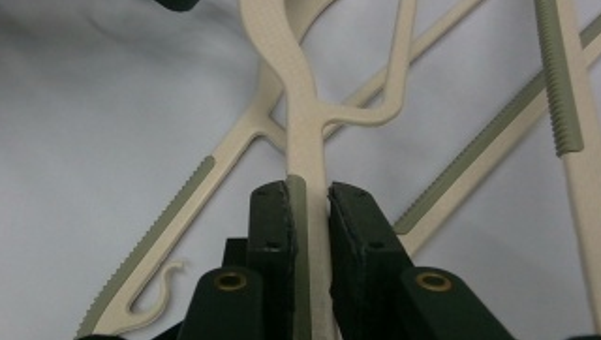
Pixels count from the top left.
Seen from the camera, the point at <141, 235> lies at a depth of 15.5 cm.
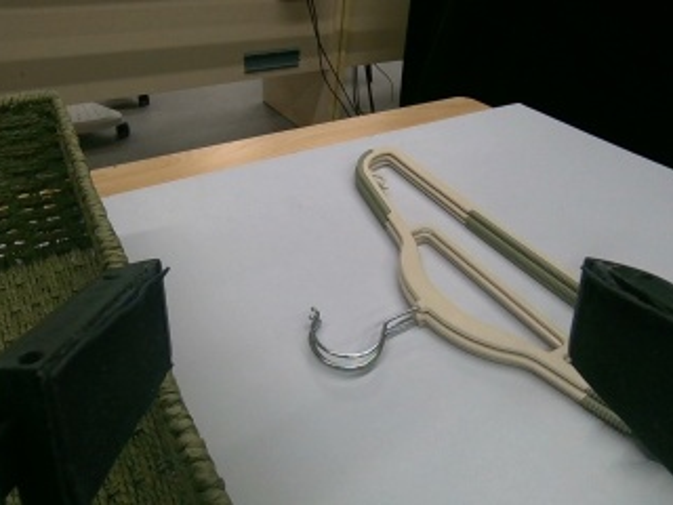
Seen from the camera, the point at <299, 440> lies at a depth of 24.6 cm.
